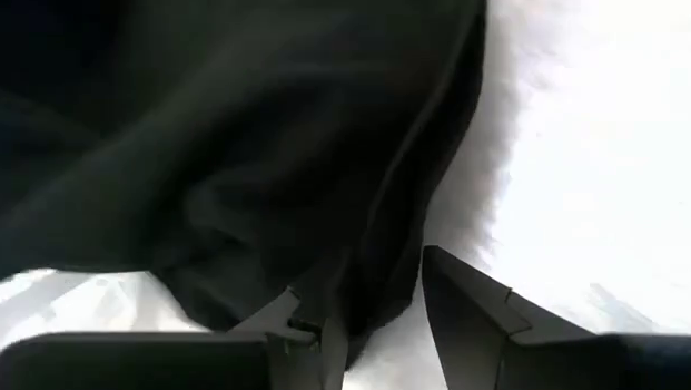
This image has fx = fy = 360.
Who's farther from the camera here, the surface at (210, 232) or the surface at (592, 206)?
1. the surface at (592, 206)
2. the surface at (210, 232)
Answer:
2
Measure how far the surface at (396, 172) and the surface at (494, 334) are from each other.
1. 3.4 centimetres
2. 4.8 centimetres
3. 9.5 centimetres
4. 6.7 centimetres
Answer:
4
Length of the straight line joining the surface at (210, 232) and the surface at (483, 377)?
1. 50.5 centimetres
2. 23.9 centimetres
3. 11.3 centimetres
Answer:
3
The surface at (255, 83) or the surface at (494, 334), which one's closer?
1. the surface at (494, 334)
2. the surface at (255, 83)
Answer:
1
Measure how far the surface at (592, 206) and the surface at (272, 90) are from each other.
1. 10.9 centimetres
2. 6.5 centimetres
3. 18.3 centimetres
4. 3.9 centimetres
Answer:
1
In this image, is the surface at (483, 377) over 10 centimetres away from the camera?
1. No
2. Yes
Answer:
1
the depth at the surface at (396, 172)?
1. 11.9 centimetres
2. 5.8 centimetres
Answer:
1
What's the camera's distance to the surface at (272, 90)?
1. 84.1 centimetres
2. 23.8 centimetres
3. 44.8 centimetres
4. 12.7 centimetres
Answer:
4
